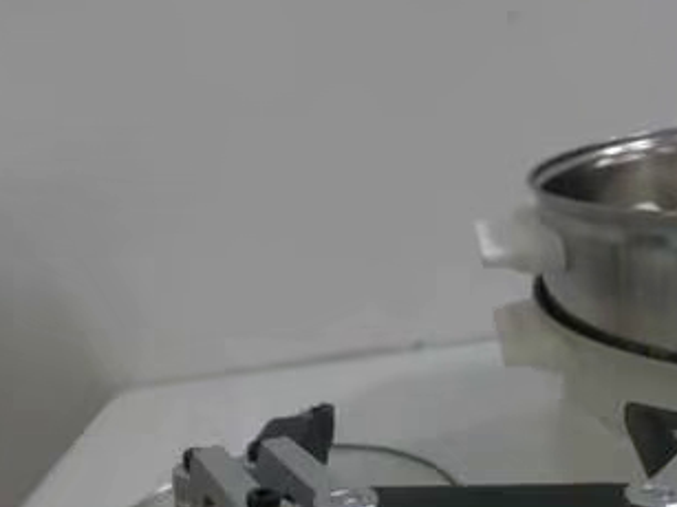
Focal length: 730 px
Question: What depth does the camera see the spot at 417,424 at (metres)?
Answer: Its depth is about 0.61 m.

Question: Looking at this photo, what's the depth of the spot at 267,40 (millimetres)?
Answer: Approximately 693 mm.

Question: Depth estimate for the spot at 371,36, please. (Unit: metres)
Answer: Maybe 0.69 m.

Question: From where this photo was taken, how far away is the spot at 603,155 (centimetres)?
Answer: Maybe 49 cm.

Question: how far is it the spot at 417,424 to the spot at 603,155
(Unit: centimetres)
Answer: 27 cm or so.

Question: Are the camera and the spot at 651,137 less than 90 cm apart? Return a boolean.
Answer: True

